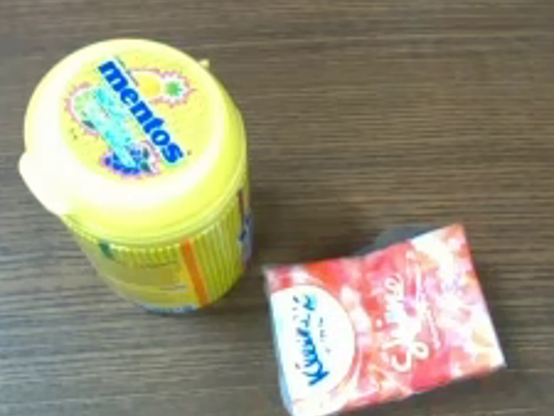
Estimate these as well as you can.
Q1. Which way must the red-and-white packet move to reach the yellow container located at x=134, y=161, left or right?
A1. left

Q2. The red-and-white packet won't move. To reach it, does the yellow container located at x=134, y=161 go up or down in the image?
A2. down

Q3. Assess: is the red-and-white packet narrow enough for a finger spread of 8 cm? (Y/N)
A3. Y

